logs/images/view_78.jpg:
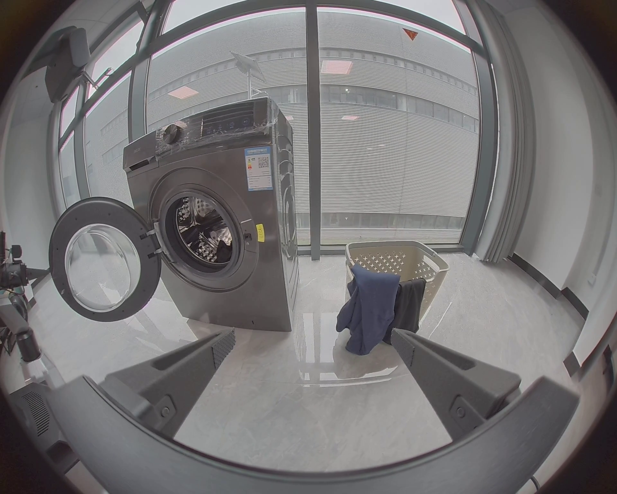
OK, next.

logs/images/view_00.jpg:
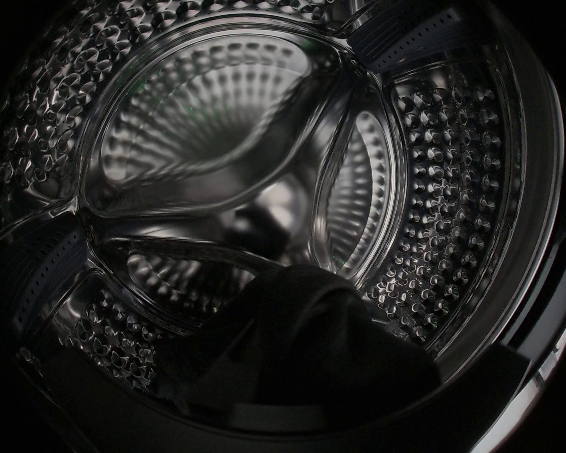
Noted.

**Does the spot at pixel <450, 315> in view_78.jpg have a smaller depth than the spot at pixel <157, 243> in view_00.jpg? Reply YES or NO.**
NO.

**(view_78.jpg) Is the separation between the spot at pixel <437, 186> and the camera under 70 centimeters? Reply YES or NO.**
NO.

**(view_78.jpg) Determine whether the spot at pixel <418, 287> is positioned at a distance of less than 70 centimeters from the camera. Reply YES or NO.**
YES.

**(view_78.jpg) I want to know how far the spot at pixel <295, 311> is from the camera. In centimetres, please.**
80.9 centimeters.

